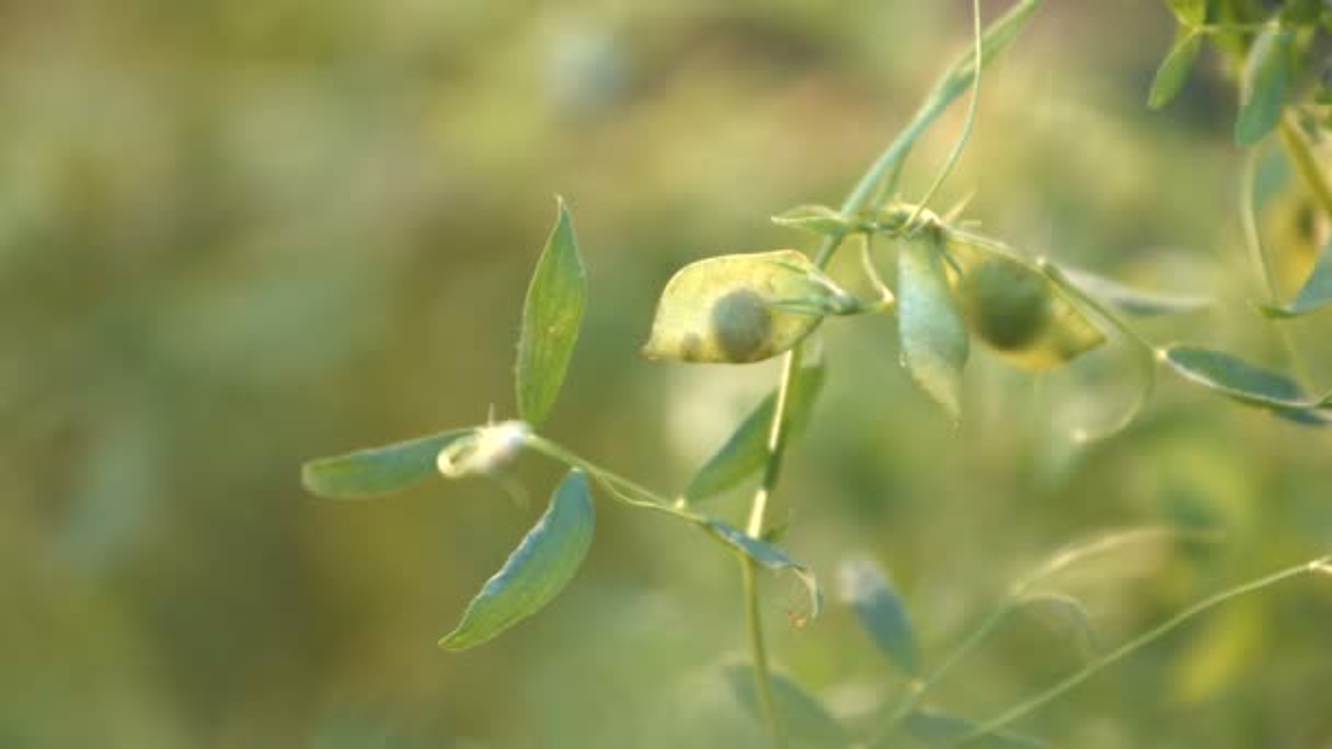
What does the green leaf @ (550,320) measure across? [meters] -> About 0.004 m.
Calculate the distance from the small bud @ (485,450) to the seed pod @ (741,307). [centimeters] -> That's roughly 2.0 cm.
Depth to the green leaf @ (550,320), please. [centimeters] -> Roughly 19.4 cm.
